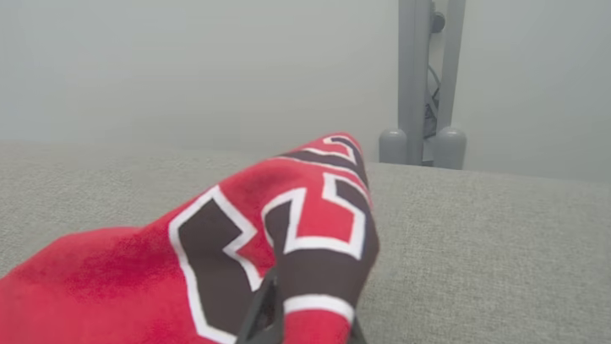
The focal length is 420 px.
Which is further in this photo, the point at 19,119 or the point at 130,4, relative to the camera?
the point at 19,119

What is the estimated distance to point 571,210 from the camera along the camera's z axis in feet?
0.921

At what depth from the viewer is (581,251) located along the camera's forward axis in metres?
0.247

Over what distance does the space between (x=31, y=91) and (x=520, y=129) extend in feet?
2.564

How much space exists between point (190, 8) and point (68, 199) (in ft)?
1.010

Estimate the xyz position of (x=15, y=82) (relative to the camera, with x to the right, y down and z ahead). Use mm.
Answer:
(-516, -160, 729)

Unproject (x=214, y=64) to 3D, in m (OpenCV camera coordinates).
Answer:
(-0.125, -0.146, 0.579)

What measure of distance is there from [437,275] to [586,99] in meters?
0.342

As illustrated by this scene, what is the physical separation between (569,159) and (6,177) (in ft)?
2.013

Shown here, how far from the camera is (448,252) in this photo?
0.251 m

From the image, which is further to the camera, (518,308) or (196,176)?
(196,176)

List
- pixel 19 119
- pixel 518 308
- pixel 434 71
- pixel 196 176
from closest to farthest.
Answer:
pixel 518 308 < pixel 196 176 < pixel 434 71 < pixel 19 119

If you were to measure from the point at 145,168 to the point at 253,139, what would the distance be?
0.269 metres

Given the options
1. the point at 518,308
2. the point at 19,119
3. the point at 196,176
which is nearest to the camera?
the point at 518,308

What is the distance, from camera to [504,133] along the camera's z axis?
51.3 centimetres

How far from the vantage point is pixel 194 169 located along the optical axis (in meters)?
0.366

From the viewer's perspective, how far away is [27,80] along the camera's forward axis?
718mm

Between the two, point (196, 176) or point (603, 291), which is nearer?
point (603, 291)

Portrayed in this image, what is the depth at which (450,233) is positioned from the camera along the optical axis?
0.266 m

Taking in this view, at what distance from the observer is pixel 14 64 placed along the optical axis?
0.702m

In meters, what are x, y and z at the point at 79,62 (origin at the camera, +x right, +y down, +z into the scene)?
(-0.359, -0.174, 0.658)

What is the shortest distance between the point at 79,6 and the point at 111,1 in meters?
0.061

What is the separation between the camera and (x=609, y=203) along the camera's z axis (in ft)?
0.938
